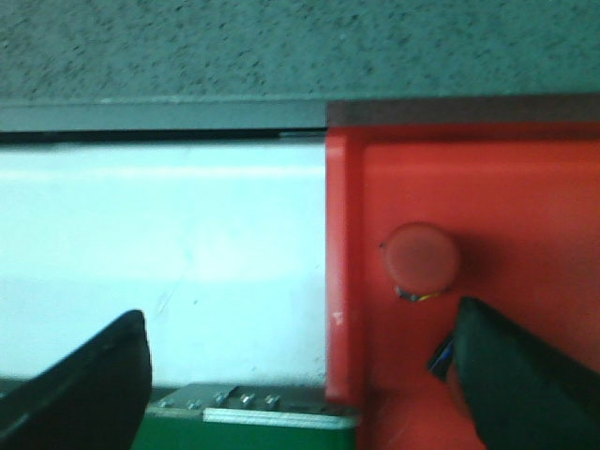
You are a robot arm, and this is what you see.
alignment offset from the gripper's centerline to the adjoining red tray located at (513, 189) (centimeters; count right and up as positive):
(14, -2)
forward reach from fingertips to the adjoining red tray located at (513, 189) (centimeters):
19
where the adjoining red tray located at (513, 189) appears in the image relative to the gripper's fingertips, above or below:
above
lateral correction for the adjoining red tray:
right
